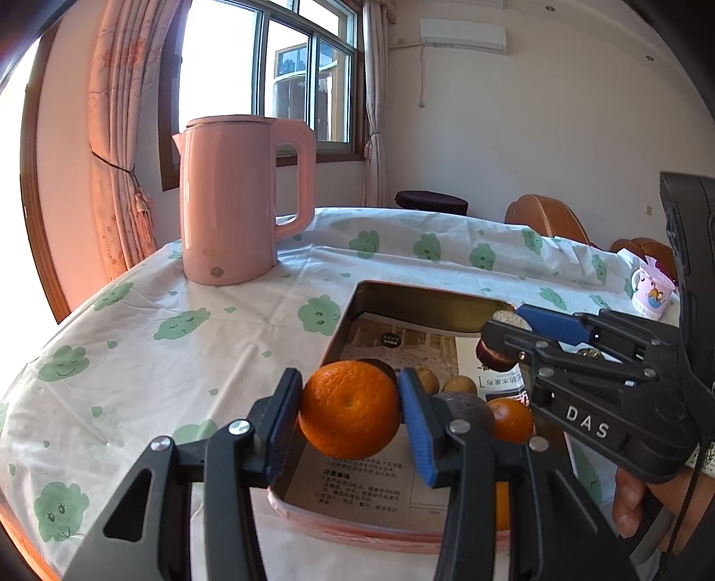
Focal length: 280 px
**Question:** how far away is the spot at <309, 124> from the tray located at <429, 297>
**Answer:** Roughly 70.0 inches.

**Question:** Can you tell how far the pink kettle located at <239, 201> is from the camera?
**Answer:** Roughly 11.5 inches.

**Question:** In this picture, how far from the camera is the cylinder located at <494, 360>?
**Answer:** Roughly 6.0 inches.

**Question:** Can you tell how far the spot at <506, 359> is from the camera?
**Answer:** Roughly 5.8 inches.

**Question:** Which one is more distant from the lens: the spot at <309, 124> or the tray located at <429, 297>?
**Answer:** The spot at <309, 124>.

